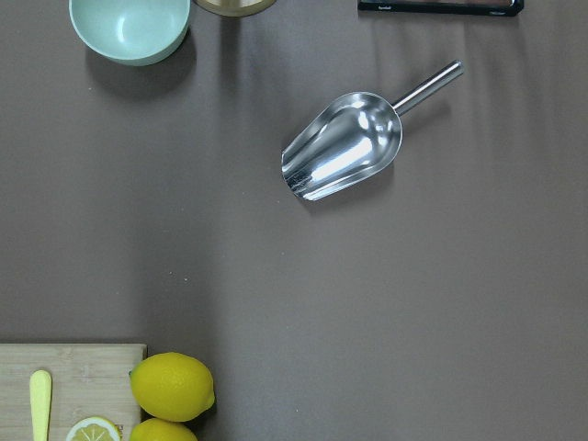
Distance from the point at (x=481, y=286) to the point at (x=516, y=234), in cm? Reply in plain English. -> The direct distance between the point at (x=516, y=234) and the point at (x=481, y=286) works out to 7.7 cm.
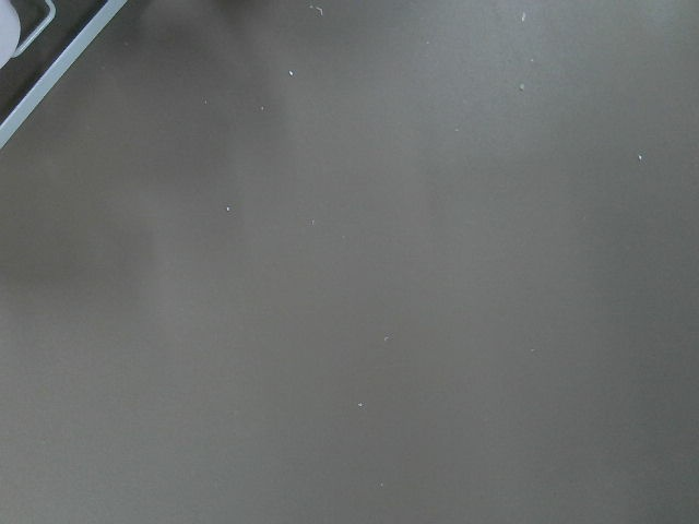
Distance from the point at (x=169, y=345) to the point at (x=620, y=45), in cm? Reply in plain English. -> The direct distance between the point at (x=620, y=45) and the point at (x=169, y=345) works out to 42.9 cm.
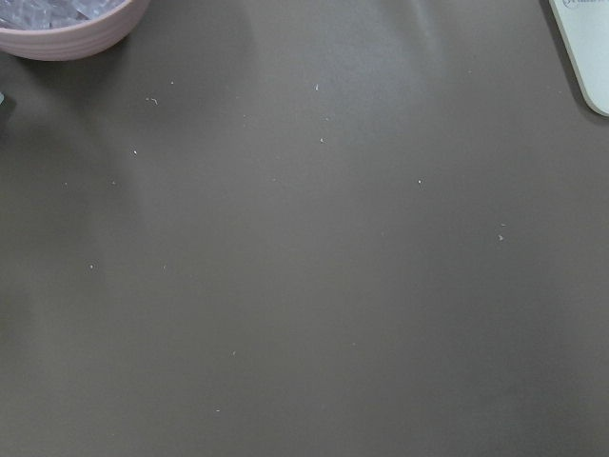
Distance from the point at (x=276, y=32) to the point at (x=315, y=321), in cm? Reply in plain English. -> The direct distance between the point at (x=315, y=321) and the point at (x=276, y=32) works out to 30.4 cm.
